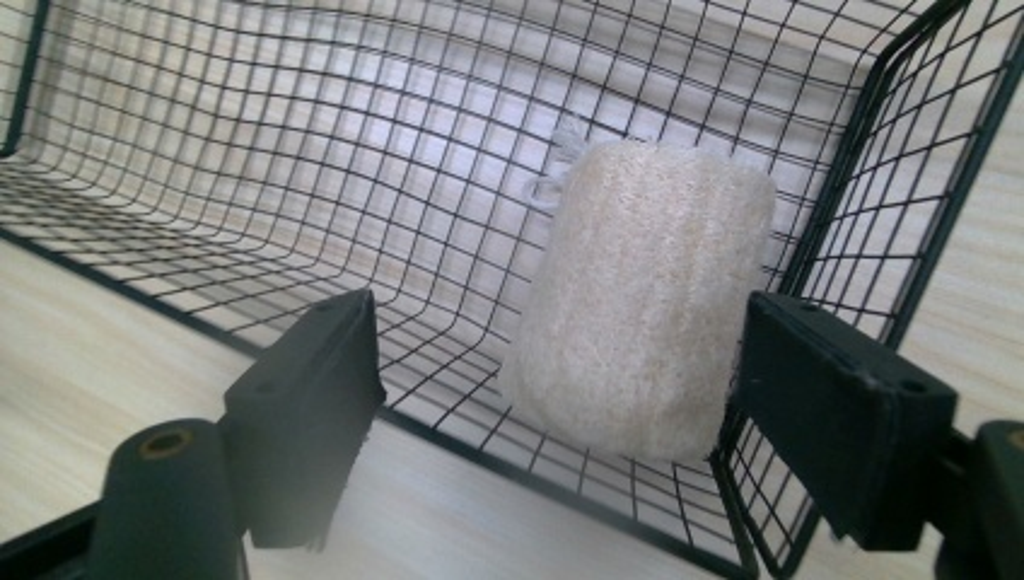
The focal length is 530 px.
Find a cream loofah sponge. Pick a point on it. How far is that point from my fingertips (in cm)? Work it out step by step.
Where the fingertips would meet: pixel (552, 320), depth ≈ 11.2 cm
Cream loofah sponge: pixel (641, 300), depth ≈ 13.0 cm
Ahead = object depth - fingertip depth = 13.0 - 11.2 = 1.8 cm
Right of the fingertips ≈ 2.3 cm
Down from the fingertips ≈ -0.4 cm
Distance = √(ahead² + right² + down²) = √(1.8² + 2.3² + (-0.4)²) = 2.9 cm
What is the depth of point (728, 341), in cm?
13.4
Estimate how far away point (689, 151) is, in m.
0.131
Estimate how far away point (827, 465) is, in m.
0.074
